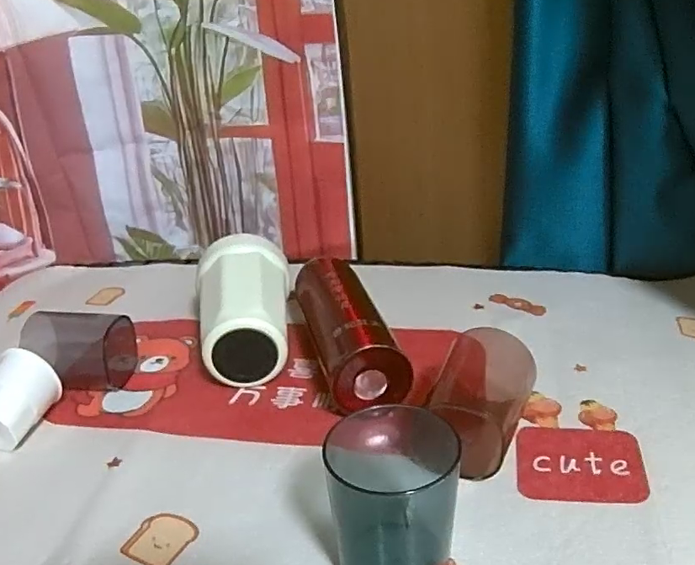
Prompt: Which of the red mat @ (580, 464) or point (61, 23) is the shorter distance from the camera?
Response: the red mat @ (580, 464)

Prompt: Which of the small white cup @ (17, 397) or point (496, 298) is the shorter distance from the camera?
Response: the small white cup @ (17, 397)

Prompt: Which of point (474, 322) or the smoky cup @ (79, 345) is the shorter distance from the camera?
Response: the smoky cup @ (79, 345)

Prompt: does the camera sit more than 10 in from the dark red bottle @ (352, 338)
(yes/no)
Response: yes

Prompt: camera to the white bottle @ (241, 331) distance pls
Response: roughly 0.483 m

